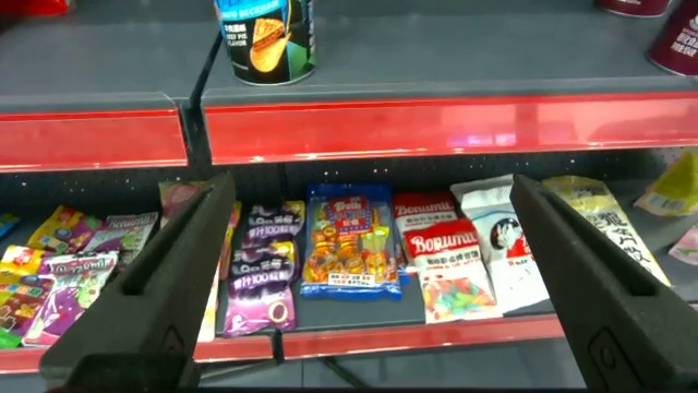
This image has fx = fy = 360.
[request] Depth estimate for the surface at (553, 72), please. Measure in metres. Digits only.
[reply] 0.287
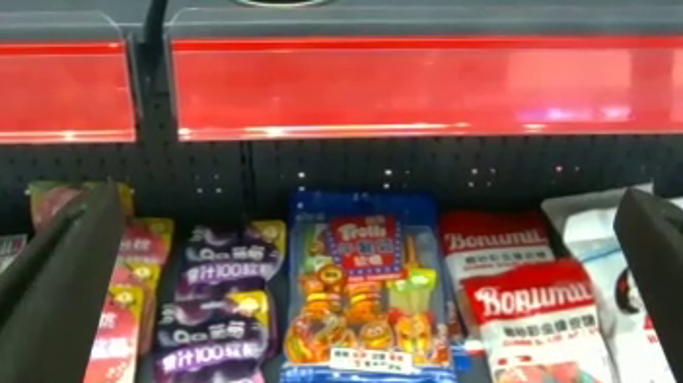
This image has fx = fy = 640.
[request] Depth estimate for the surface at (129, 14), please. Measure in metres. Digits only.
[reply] 0.282
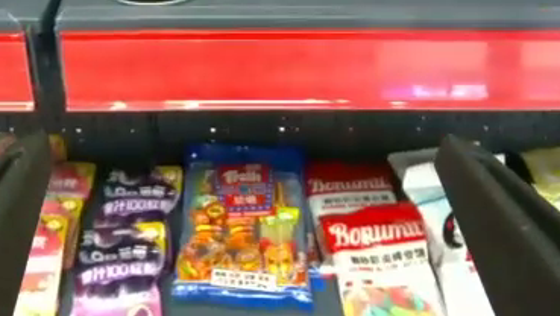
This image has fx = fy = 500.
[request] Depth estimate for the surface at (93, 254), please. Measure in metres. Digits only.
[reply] 0.584
